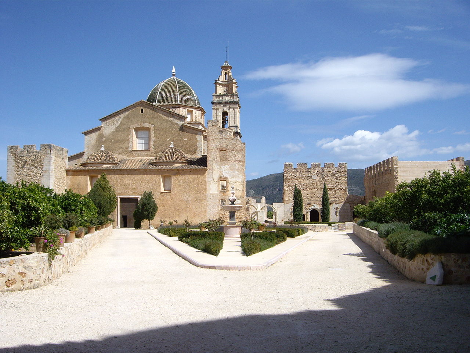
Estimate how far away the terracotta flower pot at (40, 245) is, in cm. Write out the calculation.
Edges: (39, 236), (39, 252)
True size ≈ 32.5 cm
Apparent size = 252 - 236 = 16 px
Focal length ≈ 430 px
Distance = focal length * true size / apparent size = 430 * 32.5 / 16 = 873.4 cm
